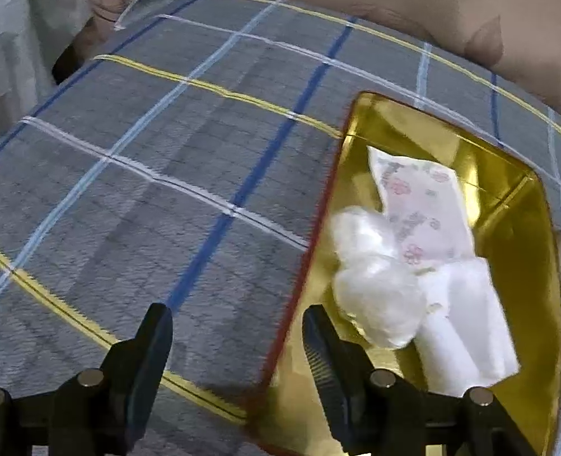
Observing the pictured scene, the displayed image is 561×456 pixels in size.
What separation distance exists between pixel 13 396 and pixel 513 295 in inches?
13.31

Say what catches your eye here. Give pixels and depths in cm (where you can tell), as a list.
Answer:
- crumpled clear plastic bag (377, 281)
- flowered white cloth (421, 203): 22.7 cm
- folded white cloth (466, 337): 16.7 cm

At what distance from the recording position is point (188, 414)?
151mm

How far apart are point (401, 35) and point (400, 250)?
13.04 inches

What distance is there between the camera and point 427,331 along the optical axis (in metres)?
0.17

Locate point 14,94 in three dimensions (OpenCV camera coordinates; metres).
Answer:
(-0.535, -0.275, 0.509)

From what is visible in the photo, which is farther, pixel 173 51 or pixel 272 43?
pixel 272 43

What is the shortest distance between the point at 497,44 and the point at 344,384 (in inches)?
18.41

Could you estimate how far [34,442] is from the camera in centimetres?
5.7

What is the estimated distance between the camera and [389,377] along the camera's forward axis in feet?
0.26

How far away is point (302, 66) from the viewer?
318 mm

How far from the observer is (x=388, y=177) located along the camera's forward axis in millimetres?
236

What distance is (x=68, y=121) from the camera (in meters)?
0.24

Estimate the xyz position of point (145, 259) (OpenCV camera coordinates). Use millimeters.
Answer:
(-79, 19, 191)

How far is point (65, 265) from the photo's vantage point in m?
0.18

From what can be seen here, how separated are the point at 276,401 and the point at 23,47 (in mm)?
736

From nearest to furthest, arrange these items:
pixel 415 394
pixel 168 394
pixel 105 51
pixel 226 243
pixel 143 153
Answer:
pixel 415 394
pixel 168 394
pixel 226 243
pixel 143 153
pixel 105 51

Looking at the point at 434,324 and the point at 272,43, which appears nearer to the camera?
the point at 434,324
